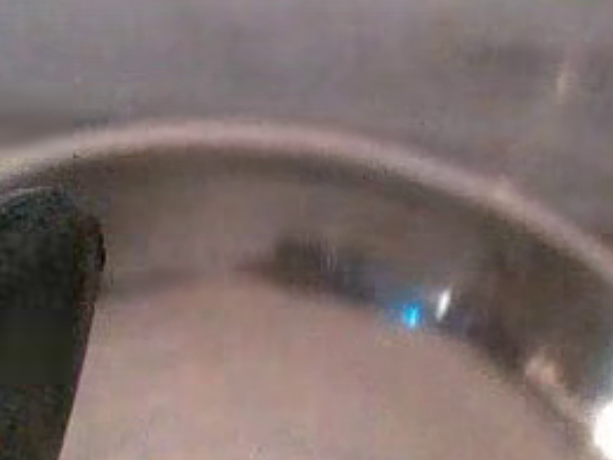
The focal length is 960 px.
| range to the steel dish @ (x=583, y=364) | 7.2 inches |
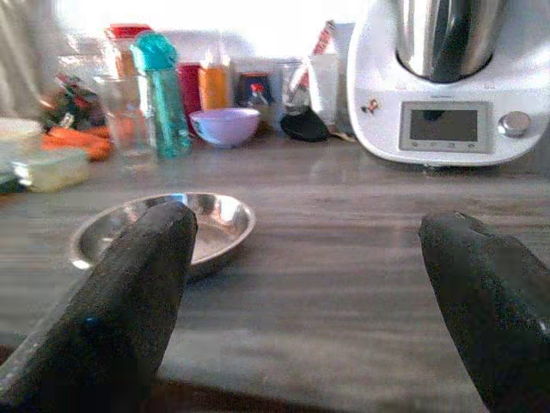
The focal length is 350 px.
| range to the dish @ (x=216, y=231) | 12.1 inches |
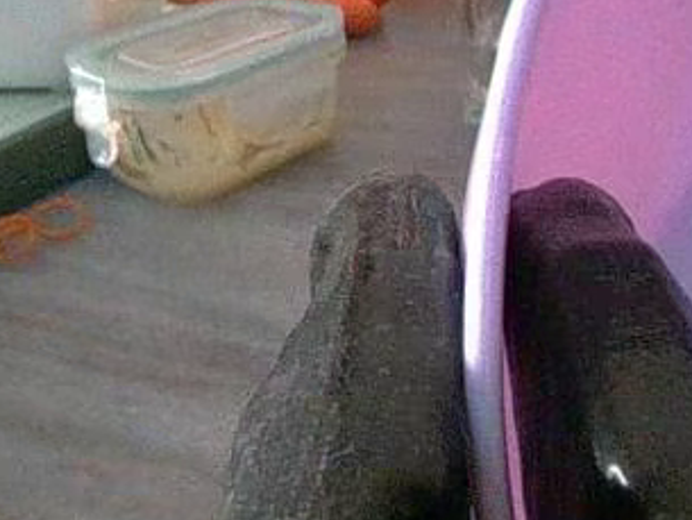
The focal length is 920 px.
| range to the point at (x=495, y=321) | 2.8 inches |
